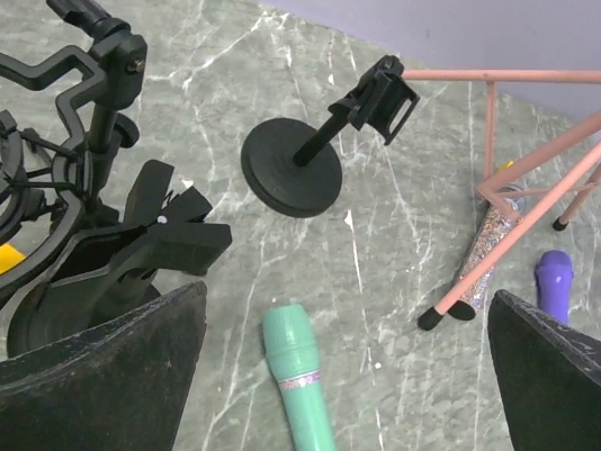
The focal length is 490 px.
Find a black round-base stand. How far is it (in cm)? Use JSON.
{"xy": [298, 189], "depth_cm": 50.6}
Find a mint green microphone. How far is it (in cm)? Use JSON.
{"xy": [292, 358], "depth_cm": 40.8}
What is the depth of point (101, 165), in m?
0.246
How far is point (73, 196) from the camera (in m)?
0.173
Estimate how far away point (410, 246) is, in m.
0.587
